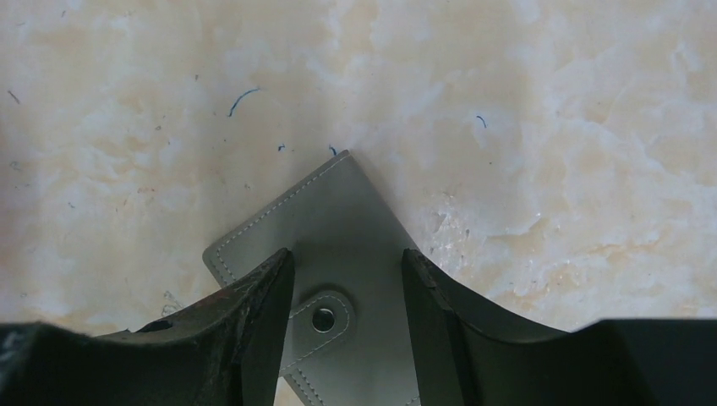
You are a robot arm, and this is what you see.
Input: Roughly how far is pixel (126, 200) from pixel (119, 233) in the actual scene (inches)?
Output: I'd say 0.6 inches.
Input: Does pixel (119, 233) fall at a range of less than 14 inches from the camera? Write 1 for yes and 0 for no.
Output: 1
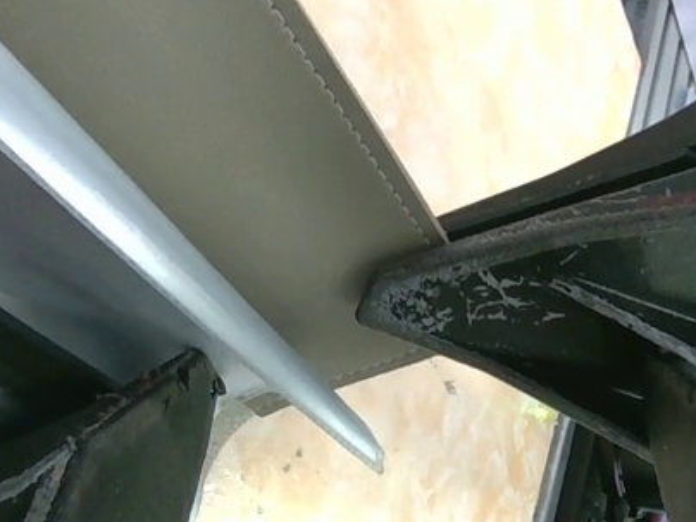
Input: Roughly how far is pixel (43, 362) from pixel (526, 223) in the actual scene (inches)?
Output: I'd say 3.4 inches.
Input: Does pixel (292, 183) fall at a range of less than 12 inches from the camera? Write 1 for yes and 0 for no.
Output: 1
